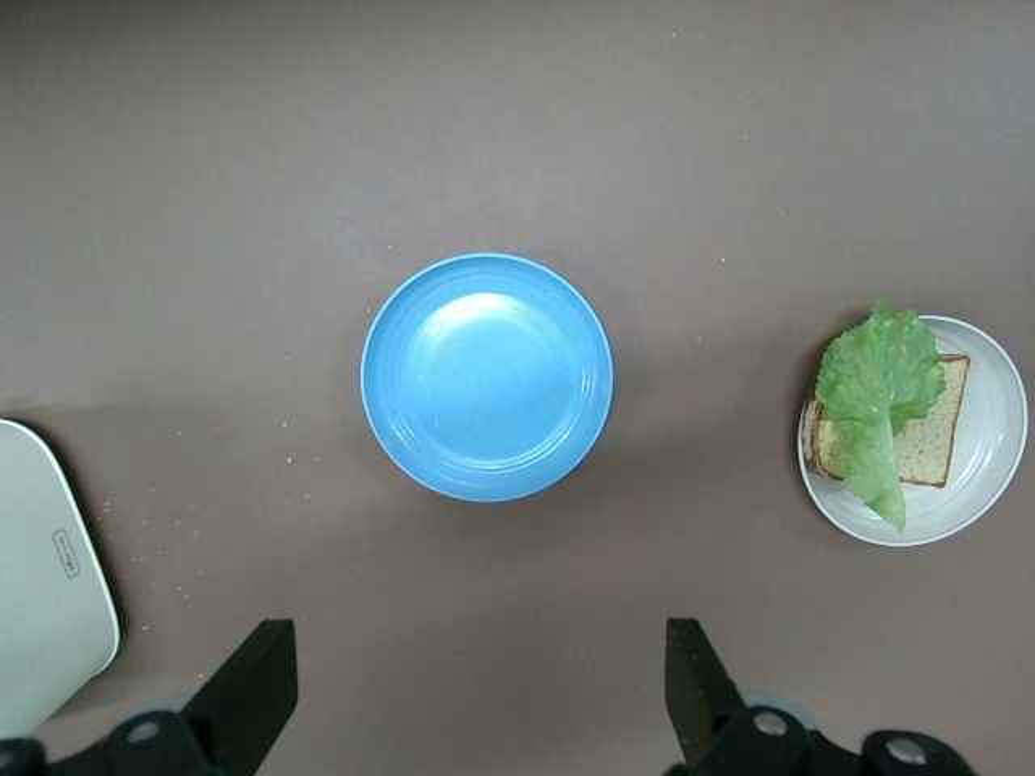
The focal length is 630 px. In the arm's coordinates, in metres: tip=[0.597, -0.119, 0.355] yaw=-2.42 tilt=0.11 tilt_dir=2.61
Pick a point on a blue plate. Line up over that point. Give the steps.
Blue plate: at (489, 374)
Spot straight below the gripper: (495, 389)
Gap right in the image ≈ -0.004 m
Gap up in the image ≈ 0.012 m
Image right, in the arm's axes = (cos(yaw), sin(yaw)) = (cos(-2.42), sin(-2.42)) = (-0.751, -0.661)
Image up, in the arm's axes = (-sin(yaw), cos(yaw)) = (0.661, -0.751)
Move = gap right × image right + gap up × image up = -0.004 × (-0.751, -0.661) + 0.012 × (0.661, -0.751) = (0.011, -0.006) m
Goal = tip + move = (0.597, -0.119) + (0.011, -0.006) = (0.608, -0.125) m
Length of the move = √(0.011² + (-0.006)²) = 0.013 m
Lined up before moving (within 0.02 m)? 0.013 < 0.02, so yes
